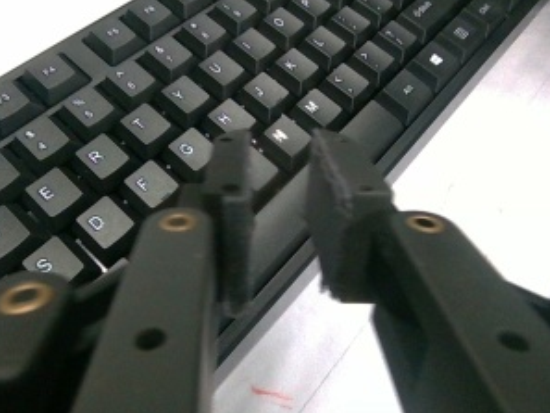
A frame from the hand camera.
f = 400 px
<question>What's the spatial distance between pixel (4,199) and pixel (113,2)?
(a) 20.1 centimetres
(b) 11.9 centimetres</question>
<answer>b</answer>
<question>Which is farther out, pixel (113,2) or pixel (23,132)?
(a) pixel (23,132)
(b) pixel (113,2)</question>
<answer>b</answer>
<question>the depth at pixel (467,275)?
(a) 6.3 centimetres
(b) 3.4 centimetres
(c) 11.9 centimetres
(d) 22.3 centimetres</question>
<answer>a</answer>
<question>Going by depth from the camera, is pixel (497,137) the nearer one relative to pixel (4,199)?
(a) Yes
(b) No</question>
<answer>b</answer>
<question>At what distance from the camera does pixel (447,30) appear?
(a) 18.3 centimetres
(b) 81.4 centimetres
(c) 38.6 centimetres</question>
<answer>a</answer>
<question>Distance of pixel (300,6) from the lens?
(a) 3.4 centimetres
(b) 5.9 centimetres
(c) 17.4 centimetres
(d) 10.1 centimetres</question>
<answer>c</answer>
